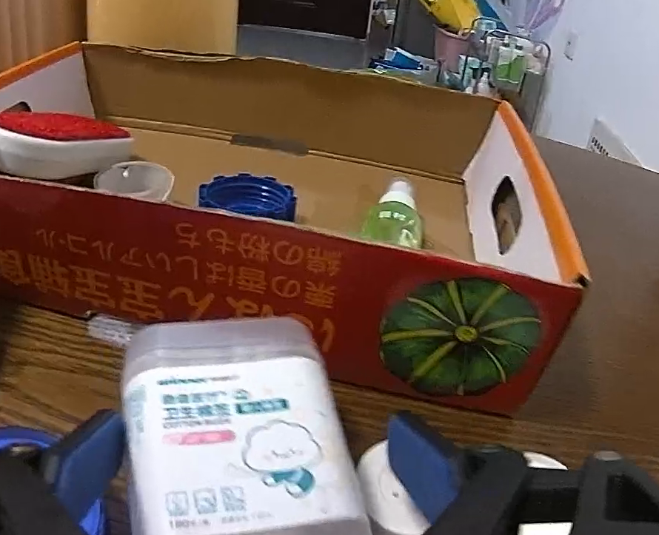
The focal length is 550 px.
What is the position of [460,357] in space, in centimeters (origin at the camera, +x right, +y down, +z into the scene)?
(5.0, 3.3, 20.4)

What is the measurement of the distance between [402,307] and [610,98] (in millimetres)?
1409

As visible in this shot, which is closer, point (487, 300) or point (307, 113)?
point (487, 300)

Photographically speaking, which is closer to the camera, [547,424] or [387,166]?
[547,424]

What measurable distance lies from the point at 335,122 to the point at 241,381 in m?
0.291

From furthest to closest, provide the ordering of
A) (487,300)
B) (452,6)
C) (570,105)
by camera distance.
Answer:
(452,6)
(570,105)
(487,300)

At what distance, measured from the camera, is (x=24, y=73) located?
0.319m

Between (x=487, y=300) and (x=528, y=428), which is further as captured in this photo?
(x=528, y=428)

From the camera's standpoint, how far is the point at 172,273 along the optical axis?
0.202m

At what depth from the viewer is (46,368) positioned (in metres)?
0.204

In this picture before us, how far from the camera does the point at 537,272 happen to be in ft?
0.733

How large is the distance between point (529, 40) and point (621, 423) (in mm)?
1896

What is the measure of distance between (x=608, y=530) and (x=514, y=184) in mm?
253

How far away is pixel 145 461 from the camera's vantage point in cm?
11.8

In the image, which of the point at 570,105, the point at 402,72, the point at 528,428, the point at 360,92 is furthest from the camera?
the point at 402,72

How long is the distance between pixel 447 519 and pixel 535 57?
2025mm

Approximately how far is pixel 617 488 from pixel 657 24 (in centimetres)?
135.0

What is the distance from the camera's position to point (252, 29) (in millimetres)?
4402

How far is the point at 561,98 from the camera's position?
1674mm

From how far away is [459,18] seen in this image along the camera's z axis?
2336 millimetres

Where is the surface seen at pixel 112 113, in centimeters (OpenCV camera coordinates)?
(-17.4, -12.8, 41.4)

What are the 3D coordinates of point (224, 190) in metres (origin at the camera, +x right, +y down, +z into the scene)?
(-0.060, -0.045, 0.313)

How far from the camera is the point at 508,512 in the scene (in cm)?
7.5
